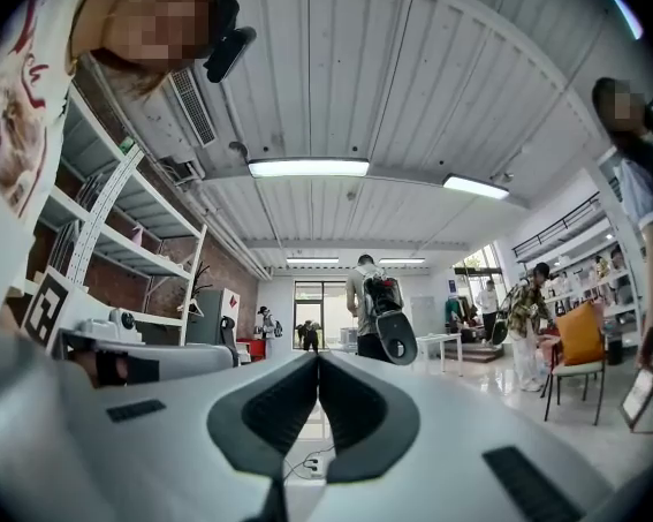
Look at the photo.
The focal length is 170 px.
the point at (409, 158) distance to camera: 1.94 metres
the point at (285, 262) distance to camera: 4.91 metres
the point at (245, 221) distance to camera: 3.12 metres
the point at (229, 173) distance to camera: 1.91 metres
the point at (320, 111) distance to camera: 1.43 metres
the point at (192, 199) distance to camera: 1.83 metres
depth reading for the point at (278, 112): 1.40 metres
